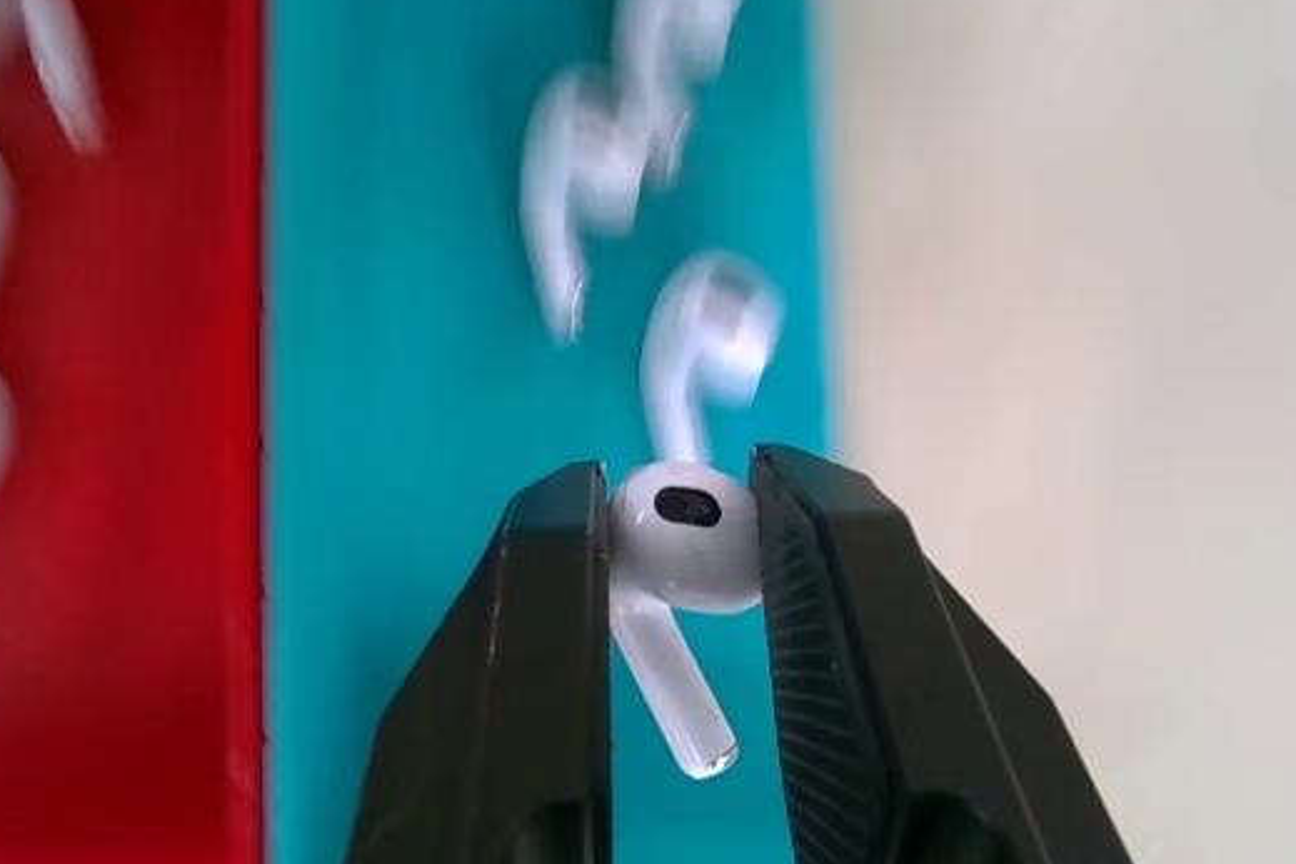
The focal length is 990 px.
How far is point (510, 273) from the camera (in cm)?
16.3
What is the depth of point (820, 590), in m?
0.072
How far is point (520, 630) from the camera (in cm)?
6.8
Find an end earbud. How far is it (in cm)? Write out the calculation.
Pixel: (712, 333)
Edge pixels: (647, 337), (759, 381)
Size in pixels = √((759 − 647)² + (381 − 337)²) = 120 px
True size ≈ 1.9 cm
Distance from the camera = focal length × true size / size in pixels = 990 × 1.9 / 120 = 15.7 cm
